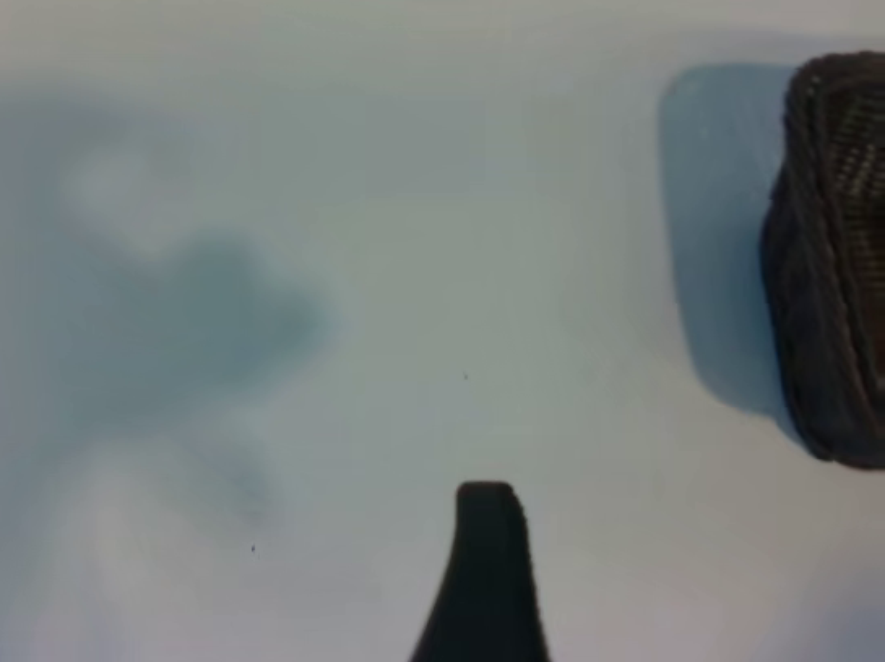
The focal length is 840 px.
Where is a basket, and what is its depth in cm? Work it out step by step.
Position in the image: (825, 221)
Edges: (822, 59), (822, 458)
Span in pixels = 458 - 59 = 399 px
Physical span ~ 20.2 cm
Depth = focal length * physical span / span in pixels = 840 * 20.2 / 399 = 42.5 cm
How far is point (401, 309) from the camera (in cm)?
42.0
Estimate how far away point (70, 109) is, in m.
0.43
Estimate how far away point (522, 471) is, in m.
0.40
